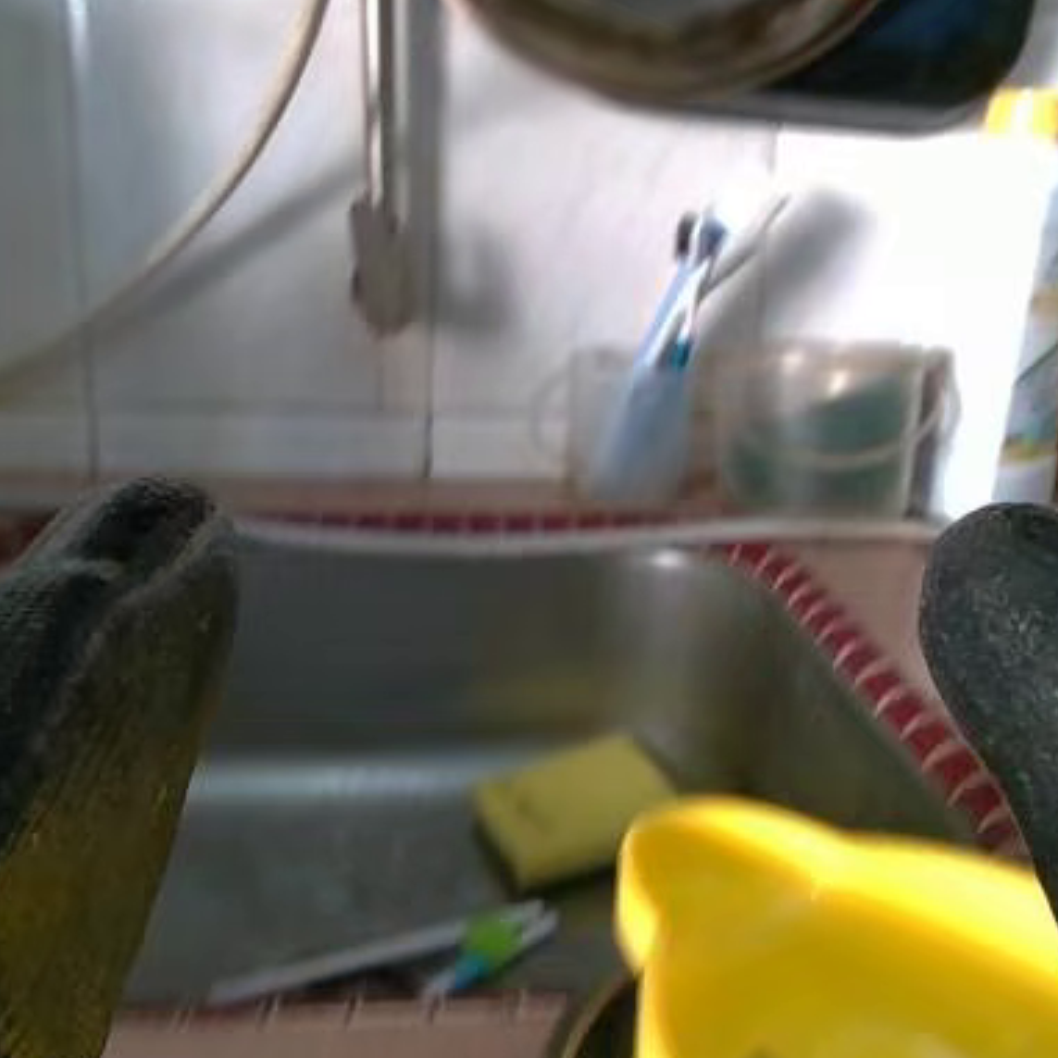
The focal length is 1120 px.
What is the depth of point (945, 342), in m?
0.600
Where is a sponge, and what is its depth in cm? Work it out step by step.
Location: (559, 815)
Edges: (493, 843), (665, 780)
Span in pixels = √((665 − 493)² + (843 − 780)²) = 183 px
True span ≈ 9.7 cm
Distance = focal length × true span ÷ span in pixels = 1120 × 9.7 ÷ 183 = 59.4 cm
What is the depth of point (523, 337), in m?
0.646
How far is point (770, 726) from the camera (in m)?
0.531
